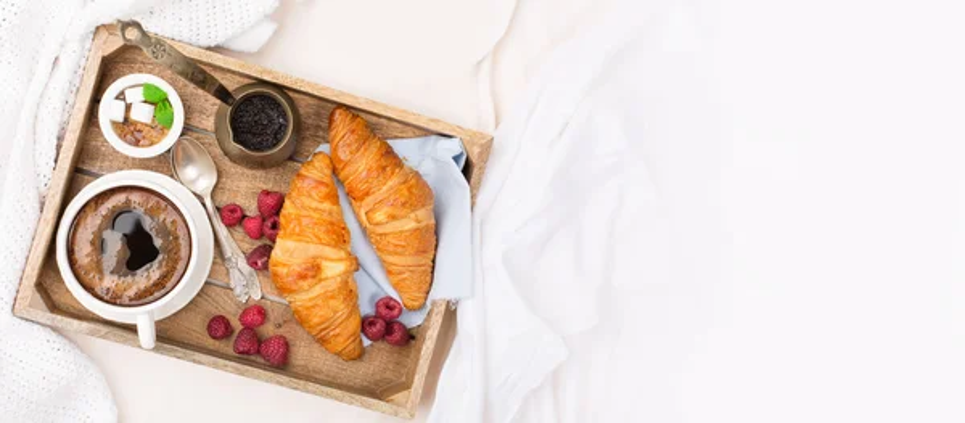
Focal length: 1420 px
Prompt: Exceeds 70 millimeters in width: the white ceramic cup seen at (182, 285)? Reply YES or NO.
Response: YES

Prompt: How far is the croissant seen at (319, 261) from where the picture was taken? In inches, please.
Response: I'd say 41.8 inches.

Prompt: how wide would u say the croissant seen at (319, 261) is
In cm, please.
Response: 6.5 centimeters

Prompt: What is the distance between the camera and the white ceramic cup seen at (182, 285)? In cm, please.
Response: I'd say 104.1 centimeters.

